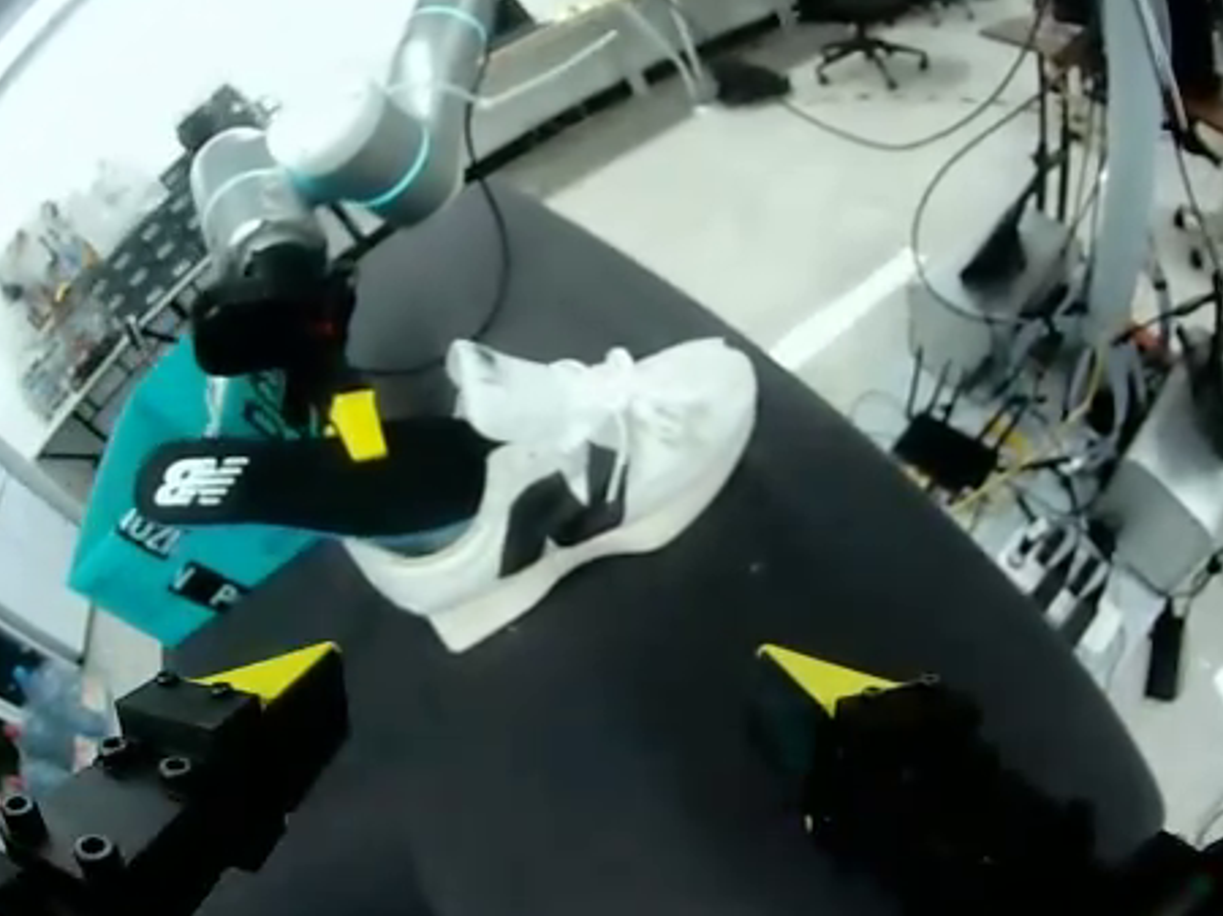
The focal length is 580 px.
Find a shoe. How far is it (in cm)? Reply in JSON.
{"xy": [618, 449], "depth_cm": 34.2}
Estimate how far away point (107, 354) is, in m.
2.419
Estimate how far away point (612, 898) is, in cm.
23.5
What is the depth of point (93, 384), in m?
2.387
